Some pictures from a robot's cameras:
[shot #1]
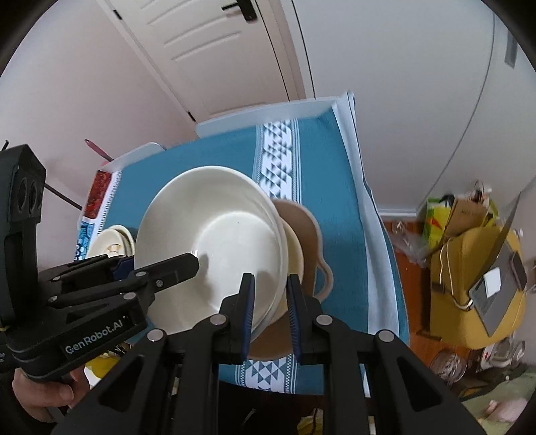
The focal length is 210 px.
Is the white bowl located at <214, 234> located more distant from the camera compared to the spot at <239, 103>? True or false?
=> false
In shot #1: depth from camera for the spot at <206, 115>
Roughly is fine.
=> 1382 mm
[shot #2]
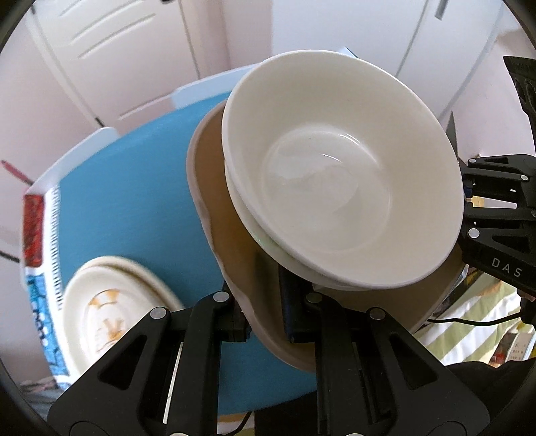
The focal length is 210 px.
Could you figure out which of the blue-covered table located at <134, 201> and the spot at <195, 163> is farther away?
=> the blue-covered table located at <134, 201>
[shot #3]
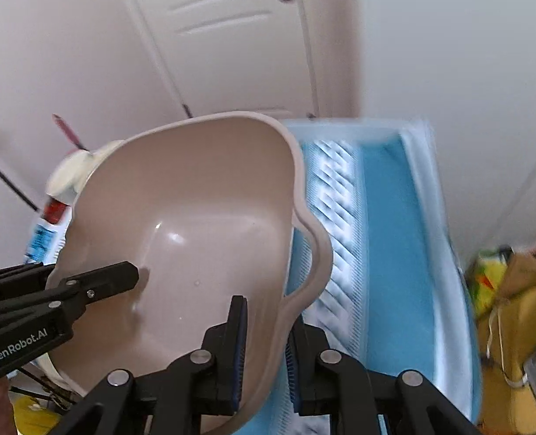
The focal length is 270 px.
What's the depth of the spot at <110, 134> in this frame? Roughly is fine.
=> 1028 mm
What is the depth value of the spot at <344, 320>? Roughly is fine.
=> 228 mm
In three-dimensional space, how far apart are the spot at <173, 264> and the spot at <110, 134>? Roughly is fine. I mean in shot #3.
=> 1156 mm
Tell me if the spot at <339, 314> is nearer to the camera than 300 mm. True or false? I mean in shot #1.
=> true
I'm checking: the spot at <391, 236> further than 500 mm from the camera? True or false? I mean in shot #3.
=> false
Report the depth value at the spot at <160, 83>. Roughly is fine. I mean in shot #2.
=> 900 mm
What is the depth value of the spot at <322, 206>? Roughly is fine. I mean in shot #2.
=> 121 mm
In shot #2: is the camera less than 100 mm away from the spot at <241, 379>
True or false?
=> false
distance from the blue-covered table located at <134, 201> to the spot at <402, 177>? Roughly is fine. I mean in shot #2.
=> 292 mm
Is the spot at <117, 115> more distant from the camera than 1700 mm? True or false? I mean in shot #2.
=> false
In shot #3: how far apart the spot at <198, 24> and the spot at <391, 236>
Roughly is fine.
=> 1315 mm
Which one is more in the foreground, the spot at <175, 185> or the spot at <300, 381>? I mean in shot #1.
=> the spot at <175, 185>
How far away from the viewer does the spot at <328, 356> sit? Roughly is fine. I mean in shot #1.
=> 60 mm
